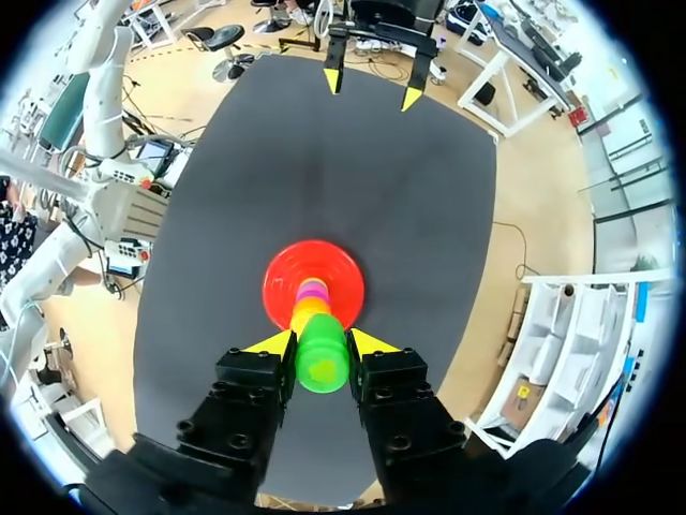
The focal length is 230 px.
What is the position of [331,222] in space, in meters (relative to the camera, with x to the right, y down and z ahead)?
(0.002, -0.049, 0.396)

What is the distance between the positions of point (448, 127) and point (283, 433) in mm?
781

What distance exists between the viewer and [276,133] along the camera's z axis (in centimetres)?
40.6

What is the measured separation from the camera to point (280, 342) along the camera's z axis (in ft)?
0.33

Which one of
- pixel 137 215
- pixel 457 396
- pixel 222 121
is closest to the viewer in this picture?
pixel 222 121

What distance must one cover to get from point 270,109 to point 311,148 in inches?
5.58

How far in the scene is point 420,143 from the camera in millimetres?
413

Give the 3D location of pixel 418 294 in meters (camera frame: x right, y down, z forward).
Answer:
(0.162, 0.080, 0.390)

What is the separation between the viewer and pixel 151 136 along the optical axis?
0.47m

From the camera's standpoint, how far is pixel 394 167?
0.41 meters

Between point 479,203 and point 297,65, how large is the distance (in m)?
0.54

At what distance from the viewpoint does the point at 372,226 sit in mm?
397

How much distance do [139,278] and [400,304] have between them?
1.09 metres

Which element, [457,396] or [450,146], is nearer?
[450,146]

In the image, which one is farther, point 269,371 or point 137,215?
point 137,215

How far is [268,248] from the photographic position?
390 millimetres

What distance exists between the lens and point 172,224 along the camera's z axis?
1.272ft

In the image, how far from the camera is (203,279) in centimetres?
38.3

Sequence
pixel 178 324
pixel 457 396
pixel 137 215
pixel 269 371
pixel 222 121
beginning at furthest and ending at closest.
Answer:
pixel 457 396, pixel 137 215, pixel 222 121, pixel 178 324, pixel 269 371

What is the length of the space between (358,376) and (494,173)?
0.55 metres

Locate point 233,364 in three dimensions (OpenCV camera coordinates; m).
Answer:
(-0.038, 0.045, 0.075)

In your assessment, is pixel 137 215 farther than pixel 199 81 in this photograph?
No

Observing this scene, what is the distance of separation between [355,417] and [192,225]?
0.51 m
